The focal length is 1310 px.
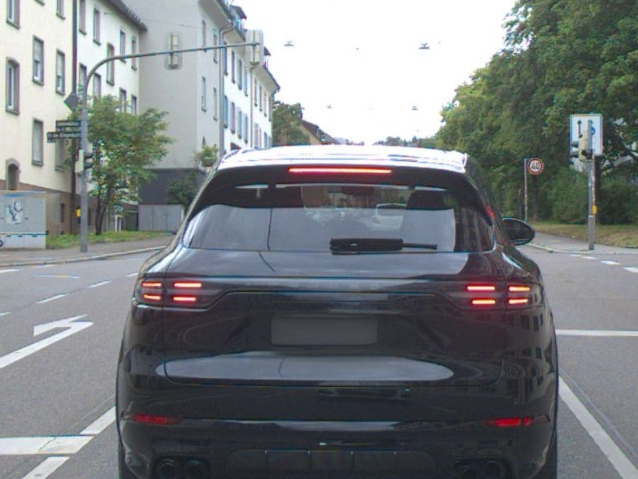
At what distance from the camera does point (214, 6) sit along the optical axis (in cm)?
7127

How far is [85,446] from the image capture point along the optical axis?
7813mm

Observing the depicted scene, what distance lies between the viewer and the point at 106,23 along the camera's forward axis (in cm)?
6132

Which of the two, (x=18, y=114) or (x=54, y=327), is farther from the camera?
(x=18, y=114)

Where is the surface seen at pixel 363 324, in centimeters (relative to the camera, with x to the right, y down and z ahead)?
(18, 32, 528)

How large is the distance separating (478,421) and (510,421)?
13 centimetres

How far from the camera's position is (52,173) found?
51704 millimetres

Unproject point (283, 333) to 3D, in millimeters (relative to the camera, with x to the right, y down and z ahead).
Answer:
(-132, 336, 4993)

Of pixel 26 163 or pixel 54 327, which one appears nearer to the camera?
pixel 54 327

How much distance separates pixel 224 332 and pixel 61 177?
48714 mm

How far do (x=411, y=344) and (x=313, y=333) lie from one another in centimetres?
41

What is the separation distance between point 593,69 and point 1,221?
63.9 ft

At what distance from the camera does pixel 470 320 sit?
531cm

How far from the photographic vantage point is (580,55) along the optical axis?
43597mm

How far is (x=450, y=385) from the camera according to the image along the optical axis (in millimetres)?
5307

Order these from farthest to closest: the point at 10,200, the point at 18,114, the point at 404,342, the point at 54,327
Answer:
the point at 18,114, the point at 10,200, the point at 54,327, the point at 404,342

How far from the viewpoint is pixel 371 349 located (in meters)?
5.33

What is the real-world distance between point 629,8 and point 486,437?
41.7 meters

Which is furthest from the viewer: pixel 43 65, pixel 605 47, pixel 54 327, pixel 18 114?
pixel 43 65

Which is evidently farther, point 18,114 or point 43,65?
point 43,65

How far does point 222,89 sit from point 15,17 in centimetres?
3050

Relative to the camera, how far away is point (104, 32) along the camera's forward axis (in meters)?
60.6

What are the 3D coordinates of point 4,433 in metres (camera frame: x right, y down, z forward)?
(-1.89, 1.12, 8.22)
